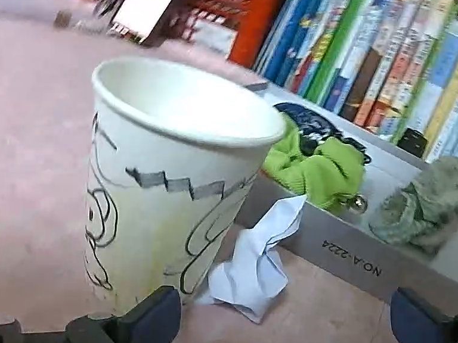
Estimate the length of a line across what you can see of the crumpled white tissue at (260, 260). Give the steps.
True span ≈ 5.8 cm
Edges: (229, 306), (305, 197)
Span in pixels = √((305 − 229)² + (306 − 197)²) = 133 px
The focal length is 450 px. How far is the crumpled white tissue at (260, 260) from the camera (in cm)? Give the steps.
Distance from the camera = focal length × true span ÷ span in pixels = 450 × 5.8 ÷ 133 = 19.6 cm
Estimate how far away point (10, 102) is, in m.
0.27
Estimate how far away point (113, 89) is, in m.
0.15
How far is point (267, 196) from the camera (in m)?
0.25
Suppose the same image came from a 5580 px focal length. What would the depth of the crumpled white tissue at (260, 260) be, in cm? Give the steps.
Distance from the camera = focal length × true span ÷ span in pixels = 5580 × 5.8 ÷ 133 = 243.3 cm
